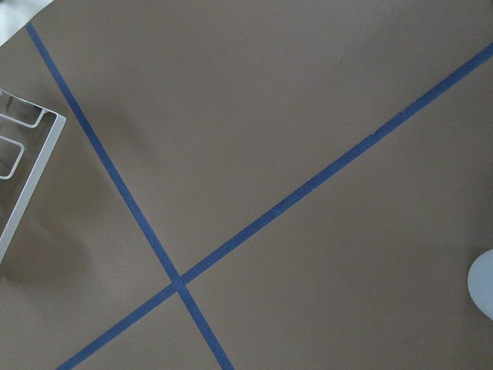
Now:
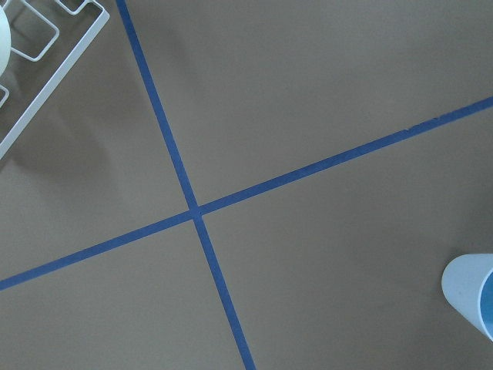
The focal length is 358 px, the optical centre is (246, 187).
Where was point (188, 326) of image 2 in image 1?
out of view
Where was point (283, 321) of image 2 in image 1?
out of view
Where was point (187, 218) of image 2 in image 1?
[172, 292]
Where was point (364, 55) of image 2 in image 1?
[305, 76]
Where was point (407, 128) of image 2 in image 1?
[372, 132]
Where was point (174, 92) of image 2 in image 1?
[134, 169]
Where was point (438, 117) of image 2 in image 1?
[402, 111]
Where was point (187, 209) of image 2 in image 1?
[170, 282]
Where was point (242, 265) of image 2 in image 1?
[239, 329]
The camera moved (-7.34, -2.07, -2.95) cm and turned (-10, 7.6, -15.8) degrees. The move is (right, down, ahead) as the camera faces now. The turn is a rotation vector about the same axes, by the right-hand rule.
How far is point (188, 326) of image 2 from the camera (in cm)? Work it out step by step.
Match in image 1: out of view, so can't triangulate
Estimated depth: about 37.0 cm
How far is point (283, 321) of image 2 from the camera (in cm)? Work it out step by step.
Match in image 1: out of view, so can't triangulate
Estimated depth: about 36.3 cm
